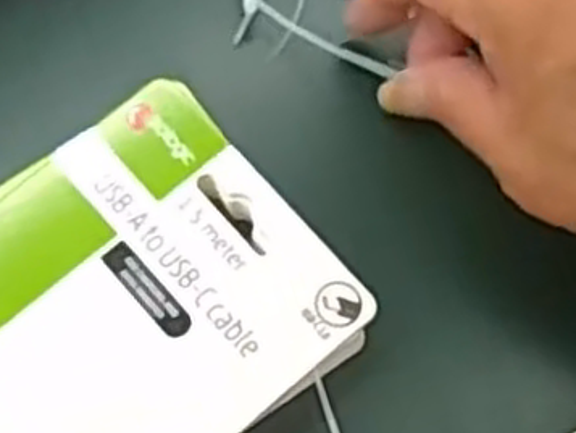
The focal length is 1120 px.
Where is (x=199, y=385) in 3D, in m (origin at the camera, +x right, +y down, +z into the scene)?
(-0.026, 0.048, 0.318)

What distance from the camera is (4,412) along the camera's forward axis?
311 mm

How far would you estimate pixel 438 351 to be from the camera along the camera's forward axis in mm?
432

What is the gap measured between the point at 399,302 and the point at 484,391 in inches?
1.87

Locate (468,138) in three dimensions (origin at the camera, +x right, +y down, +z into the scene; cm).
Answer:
(5.2, -2.2, 33.5)

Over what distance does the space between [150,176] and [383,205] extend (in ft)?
0.402

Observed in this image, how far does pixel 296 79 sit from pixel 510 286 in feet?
0.368

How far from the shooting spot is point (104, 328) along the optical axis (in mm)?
321

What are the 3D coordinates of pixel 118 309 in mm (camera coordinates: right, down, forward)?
(-50, 27, 323)

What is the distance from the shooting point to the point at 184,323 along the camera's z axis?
0.323 m

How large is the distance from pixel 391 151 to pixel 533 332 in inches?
3.44

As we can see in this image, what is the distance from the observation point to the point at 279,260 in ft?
1.091

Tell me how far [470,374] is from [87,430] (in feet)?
0.577

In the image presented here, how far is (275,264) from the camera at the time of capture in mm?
332

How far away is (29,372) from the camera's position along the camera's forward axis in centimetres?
31.5

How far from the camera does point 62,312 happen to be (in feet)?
1.054

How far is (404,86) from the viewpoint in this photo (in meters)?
0.355
